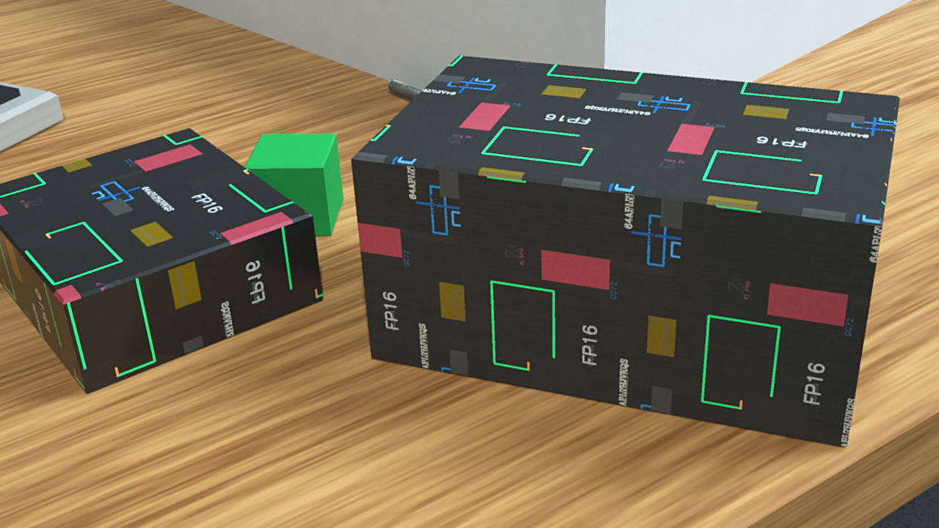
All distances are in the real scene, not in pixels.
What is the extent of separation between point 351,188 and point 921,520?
3.773 ft

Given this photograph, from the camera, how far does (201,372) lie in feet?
1.001

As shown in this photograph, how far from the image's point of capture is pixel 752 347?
26.3 centimetres

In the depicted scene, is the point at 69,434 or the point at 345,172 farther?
the point at 345,172

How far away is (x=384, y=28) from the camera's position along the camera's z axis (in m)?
0.471

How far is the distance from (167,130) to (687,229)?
25.7 centimetres

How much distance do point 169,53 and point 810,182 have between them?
34.9 centimetres

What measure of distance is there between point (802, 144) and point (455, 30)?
19.7 centimetres

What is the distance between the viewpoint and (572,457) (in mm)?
269

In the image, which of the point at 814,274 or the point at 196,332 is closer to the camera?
the point at 814,274

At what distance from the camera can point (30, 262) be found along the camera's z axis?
0.302 m

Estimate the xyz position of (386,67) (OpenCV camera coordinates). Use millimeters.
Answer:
(-35, -82, 480)

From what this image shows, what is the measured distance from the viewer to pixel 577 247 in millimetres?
266

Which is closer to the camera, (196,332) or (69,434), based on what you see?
(69,434)

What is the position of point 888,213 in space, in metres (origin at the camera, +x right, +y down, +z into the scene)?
(0.133, -0.016, 0.365)

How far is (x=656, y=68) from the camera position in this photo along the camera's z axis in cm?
41.4

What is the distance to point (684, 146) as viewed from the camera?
0.273 meters
